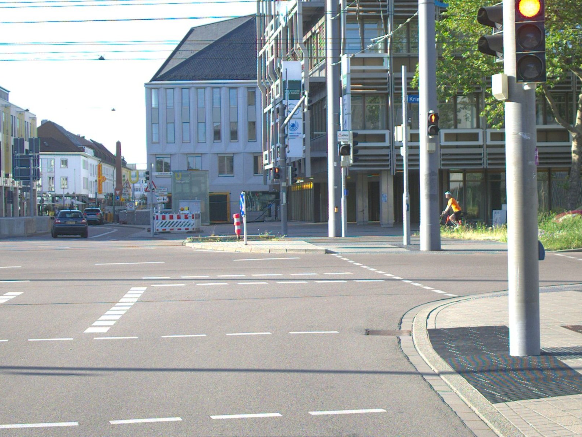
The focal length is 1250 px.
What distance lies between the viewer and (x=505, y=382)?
32.9 ft

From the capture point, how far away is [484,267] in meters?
24.6

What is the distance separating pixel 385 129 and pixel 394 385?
5619 cm

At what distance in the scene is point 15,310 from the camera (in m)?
16.6

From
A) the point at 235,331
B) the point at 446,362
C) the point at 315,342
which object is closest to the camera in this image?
the point at 446,362

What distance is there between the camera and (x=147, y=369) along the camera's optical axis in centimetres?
1086

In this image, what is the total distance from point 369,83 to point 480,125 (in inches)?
258

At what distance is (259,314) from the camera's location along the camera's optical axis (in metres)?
15.5

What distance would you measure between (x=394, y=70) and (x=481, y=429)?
2340 inches

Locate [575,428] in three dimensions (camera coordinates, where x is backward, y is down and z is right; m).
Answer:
(-8.12, 1.35, 1.85)

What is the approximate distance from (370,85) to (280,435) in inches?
2299

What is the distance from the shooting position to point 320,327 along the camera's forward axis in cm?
1420

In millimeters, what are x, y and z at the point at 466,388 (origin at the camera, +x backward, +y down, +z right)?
(-9852, 1329, 1388)

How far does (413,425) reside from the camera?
8404 millimetres

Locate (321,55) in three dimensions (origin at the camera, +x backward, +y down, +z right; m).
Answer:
(-67.00, -8.69, 1.62)

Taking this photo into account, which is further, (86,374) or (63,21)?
(63,21)

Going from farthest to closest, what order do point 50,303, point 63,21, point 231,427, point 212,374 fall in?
point 63,21 > point 50,303 > point 212,374 > point 231,427

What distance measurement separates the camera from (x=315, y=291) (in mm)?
19275

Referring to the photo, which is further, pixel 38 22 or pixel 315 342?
pixel 38 22

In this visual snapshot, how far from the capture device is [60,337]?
13203mm

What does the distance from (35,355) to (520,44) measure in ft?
161

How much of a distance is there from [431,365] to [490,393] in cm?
166

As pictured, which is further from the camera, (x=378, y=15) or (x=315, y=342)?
(x=378, y=15)
